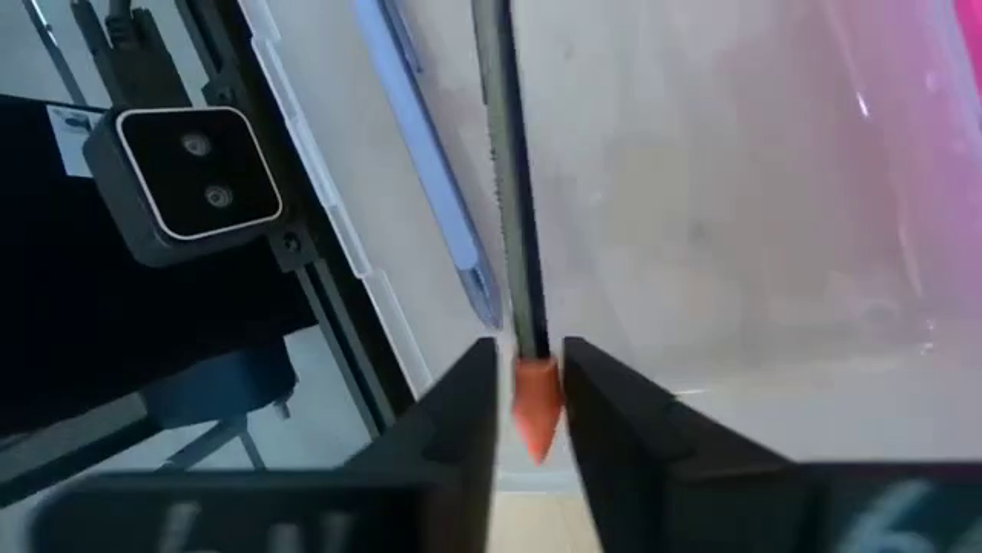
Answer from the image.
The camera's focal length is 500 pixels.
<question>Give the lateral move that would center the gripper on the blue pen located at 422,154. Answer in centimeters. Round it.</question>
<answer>Left 3 centimeters</answer>
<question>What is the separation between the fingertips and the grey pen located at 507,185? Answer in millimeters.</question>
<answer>About 43 millimeters</answer>
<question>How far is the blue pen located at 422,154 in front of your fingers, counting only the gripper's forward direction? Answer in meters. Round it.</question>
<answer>About 0.07 meters</answer>
